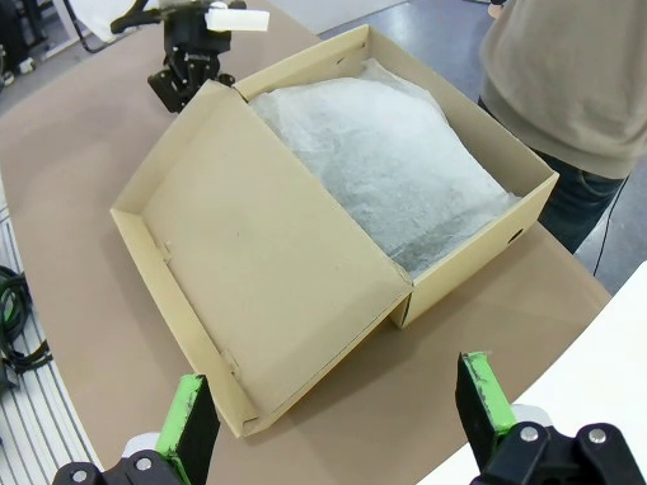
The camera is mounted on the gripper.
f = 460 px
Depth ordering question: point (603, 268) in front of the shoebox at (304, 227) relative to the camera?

No.

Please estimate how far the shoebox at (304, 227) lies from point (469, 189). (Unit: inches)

Roughly 7.1 inches.

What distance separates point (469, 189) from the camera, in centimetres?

Roughly 47.2 centimetres.

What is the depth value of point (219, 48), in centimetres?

Roughly 54.2 centimetres.

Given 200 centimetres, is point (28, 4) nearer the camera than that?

No.

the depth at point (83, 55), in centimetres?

Roughly 234.8 centimetres.

